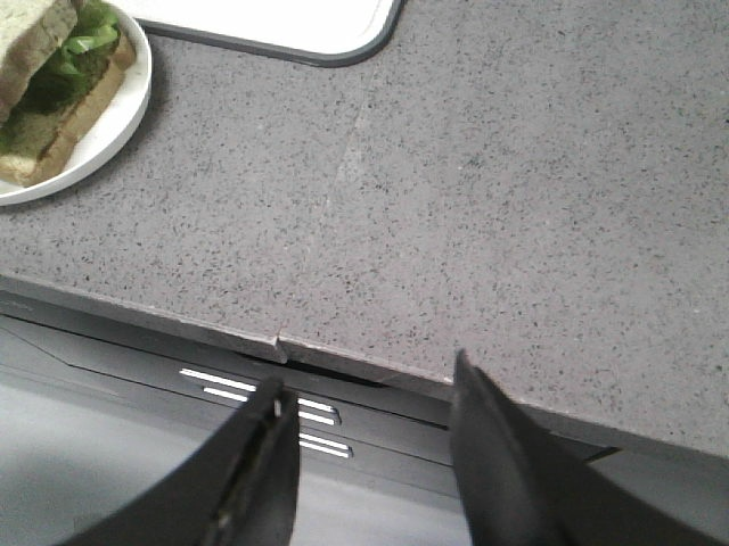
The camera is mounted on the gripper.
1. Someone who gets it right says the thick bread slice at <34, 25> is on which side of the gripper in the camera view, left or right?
left
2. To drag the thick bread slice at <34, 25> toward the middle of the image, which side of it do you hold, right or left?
right
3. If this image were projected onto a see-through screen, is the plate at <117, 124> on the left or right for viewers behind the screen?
right
